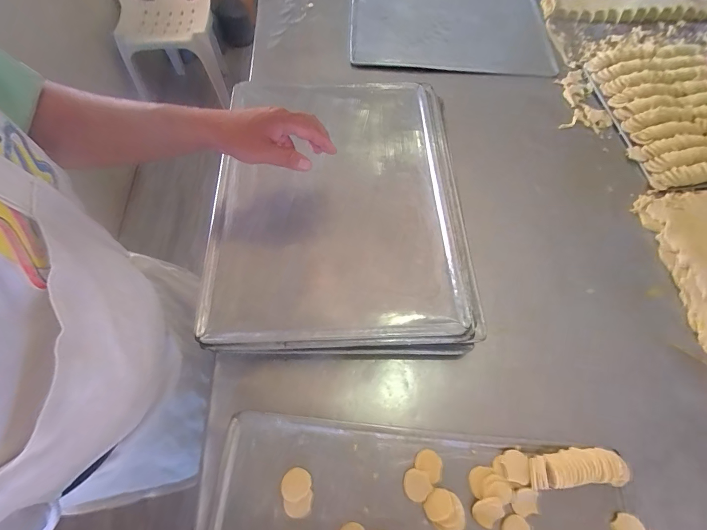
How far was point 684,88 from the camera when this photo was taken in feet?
2.138

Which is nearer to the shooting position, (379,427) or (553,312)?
(379,427)

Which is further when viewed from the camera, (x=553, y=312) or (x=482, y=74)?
(x=482, y=74)

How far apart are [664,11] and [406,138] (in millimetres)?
786

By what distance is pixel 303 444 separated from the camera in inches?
14.95

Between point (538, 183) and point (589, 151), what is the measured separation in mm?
137

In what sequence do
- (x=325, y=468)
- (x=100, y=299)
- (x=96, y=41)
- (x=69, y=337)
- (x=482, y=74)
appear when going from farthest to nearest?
1. (x=96, y=41)
2. (x=482, y=74)
3. (x=325, y=468)
4. (x=100, y=299)
5. (x=69, y=337)

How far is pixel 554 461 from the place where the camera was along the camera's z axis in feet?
1.220

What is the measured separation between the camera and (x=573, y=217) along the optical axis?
1.722 ft

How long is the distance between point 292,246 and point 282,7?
69.0 cm

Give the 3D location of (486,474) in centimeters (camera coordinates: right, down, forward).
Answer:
(14.7, 23.1, 36.9)

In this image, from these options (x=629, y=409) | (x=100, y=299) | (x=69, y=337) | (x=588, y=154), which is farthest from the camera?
(x=588, y=154)

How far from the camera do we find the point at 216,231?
18.25 inches

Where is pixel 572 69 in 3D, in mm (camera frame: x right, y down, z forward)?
(472, -421, 721)

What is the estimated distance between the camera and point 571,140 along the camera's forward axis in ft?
2.088

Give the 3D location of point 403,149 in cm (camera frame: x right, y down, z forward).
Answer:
(8.2, -18.9, 54.6)

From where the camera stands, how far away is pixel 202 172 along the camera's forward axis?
154.7 centimetres

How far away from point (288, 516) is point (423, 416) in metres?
0.179

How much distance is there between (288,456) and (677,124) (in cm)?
85.6

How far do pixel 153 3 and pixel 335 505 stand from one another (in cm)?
218.7

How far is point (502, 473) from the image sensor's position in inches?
14.52

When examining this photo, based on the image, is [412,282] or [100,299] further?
[412,282]

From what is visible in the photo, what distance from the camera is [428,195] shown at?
496mm
